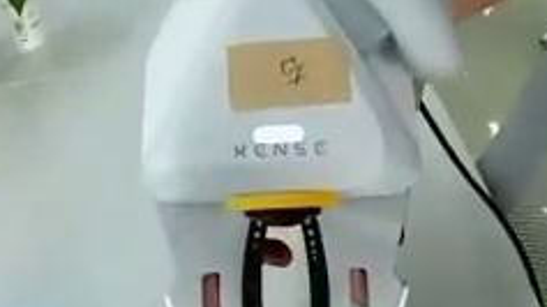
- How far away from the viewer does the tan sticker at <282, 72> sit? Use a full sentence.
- The tan sticker at <282, 72> has a depth from the camera of 4.6 in.
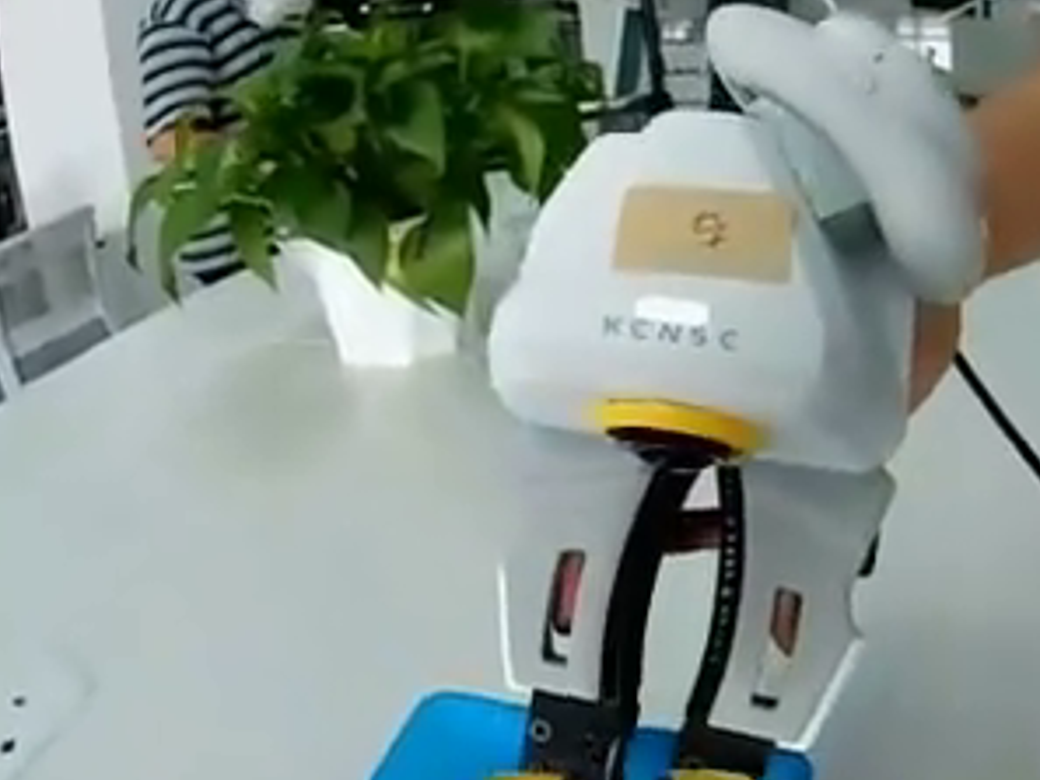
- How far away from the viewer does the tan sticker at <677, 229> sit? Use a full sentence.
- The tan sticker at <677, 229> has a depth from the camera of 4.0 in.
